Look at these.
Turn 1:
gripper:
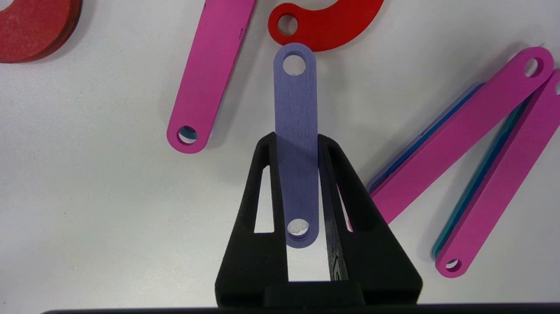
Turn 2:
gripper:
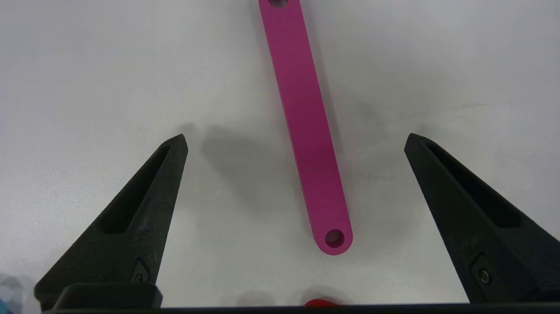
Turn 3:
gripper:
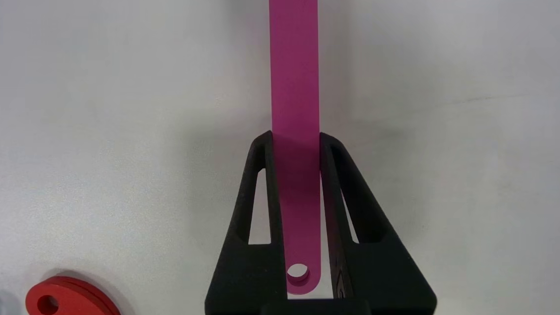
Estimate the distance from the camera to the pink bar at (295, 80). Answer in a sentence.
Measured from the camera, the pink bar at (295, 80) is 11.6 cm away.
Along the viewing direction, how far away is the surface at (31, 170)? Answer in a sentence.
In camera coordinates, the surface at (31, 170) has a depth of 14.3 cm.
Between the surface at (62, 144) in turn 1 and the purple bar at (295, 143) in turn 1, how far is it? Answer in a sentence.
The distance from the purple bar at (295, 143) in turn 1 to the surface at (62, 144) in turn 1 is 12.0 cm.
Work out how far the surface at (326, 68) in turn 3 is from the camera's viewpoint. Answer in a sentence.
The surface at (326, 68) in turn 3 sits 14.2 cm from the camera.
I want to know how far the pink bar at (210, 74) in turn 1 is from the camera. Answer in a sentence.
In camera coordinates, the pink bar at (210, 74) in turn 1 has a depth of 12.8 cm.
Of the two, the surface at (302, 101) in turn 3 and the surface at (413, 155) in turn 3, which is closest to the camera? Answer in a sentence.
The surface at (302, 101) in turn 3 and the surface at (413, 155) in turn 3 differ in depth, and the closer of them is the surface at (302, 101) in turn 3.
